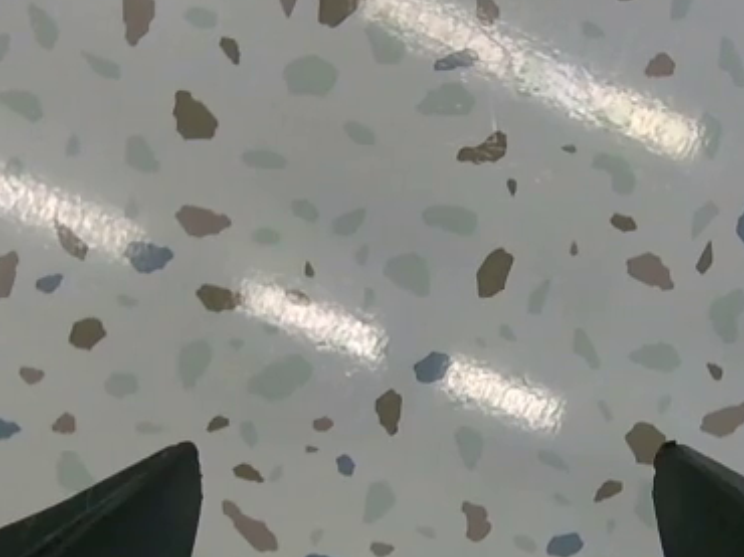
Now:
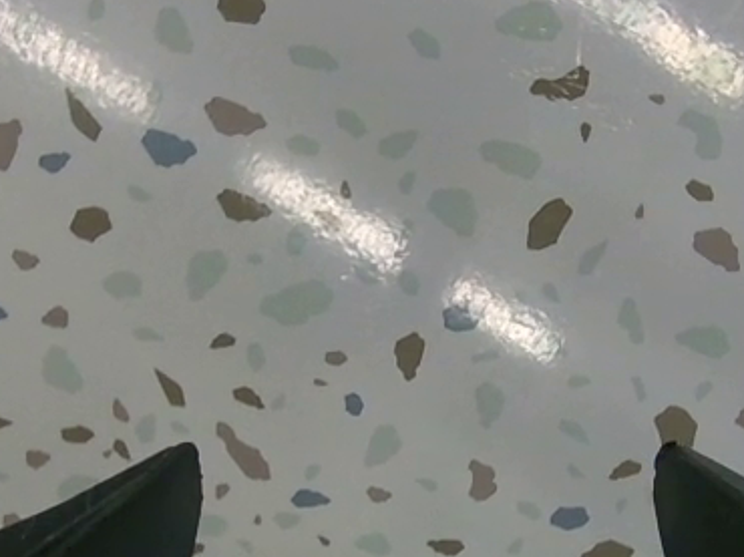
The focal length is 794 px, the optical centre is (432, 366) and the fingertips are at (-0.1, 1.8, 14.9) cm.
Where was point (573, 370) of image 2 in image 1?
[541, 402]
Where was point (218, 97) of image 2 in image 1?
[186, 205]
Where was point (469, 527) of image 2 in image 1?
out of view
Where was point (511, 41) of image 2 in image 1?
[433, 119]
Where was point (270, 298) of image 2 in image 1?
[255, 377]
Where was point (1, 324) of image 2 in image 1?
[15, 438]
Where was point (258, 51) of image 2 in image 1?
[216, 161]
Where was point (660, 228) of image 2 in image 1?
[594, 260]
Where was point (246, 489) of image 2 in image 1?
out of view
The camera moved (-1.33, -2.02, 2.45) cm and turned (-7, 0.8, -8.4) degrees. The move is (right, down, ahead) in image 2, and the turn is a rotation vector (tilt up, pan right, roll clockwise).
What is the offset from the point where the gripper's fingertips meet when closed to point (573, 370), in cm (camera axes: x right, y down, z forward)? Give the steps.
Same point in image 1: (541, 402)
Lens distortion: small
Without the rotation = (541, 402) rotated by (7, -0.8, 8.4) degrees = (531, 320)
Shift in y = 320 - 370 = -50 px
Pixels from centre = 320 - 366 = -46 px
Depth = (focal length * move down - pixels from centre * move ahead) / shift = (794 * (-2.02) - (-46) * 2.45) / (-50) = (-1603.88 - (-112.7)) / (-50) = -1491.18 / (-50) = 29.8 cm
Right of the camera = (x - centre x) * depth / focal length = (573 - 432) * 29.8 / 794 = 5.3 cm
Down from the camera = (y - centre y) * depth / focal length = (370 - 366) * 29.8 / 794 = 0.2 cm
From the fingertips = (right, down, depth) - fingertips = (5.3, 0.2, 29.8) - (-0.1, 1.8, 14.9) = (5.4, -1.6, 14.9) cm
Would closing now pinch that exact spot? no
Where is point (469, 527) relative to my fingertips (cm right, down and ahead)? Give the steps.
Same point in image 1: out of view, so can't triangulate
Depth by eye: about 33.5 cm
Right of the camera = (x - centre x) * depth / focal length = (469 - 432) * 33.5 / 794 = 1.6 cm
Down from the camera = (y - centre y) * depth / focal length = (527 - 366) * 33.5 / 794 = 6.8 cm
From the fingertips = (right, down, depth) - fingertips = (1.6, 6.8, 33.5) - (-0.1, 1.8, 14.9) = (1.7, 5.0, 18.6) cm
Would closing now pinch that exact spot? no
